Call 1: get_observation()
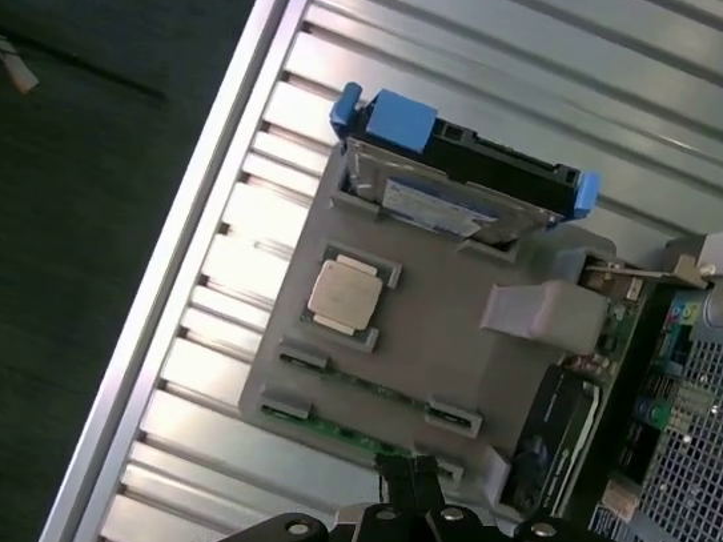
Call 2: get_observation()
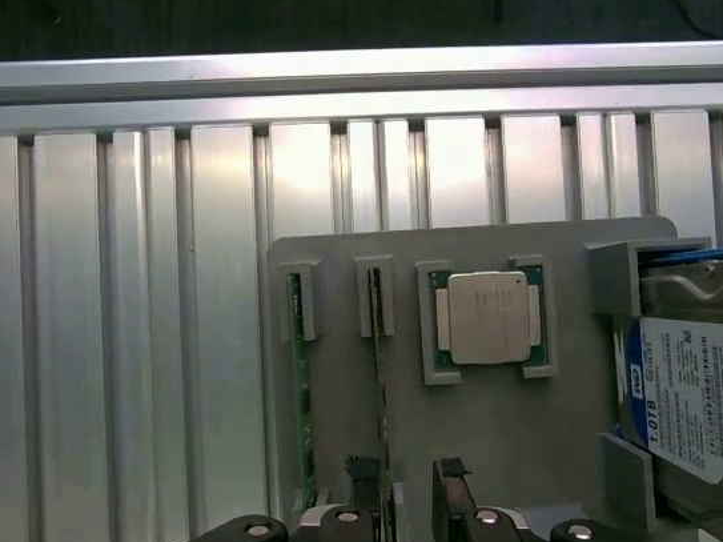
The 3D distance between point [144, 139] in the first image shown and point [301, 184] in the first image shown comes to 102.0 cm.
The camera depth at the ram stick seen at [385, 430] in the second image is 25.0 cm.
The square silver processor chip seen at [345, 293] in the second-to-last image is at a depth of 35.7 cm.
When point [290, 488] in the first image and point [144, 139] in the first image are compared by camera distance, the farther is point [144, 139] in the first image.
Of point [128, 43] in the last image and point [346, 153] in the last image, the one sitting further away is point [128, 43] in the last image.
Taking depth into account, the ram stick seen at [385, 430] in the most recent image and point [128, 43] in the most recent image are 116.7 cm apart.
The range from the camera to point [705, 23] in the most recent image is 116.3 cm.
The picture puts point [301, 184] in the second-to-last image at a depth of 38.2 cm.
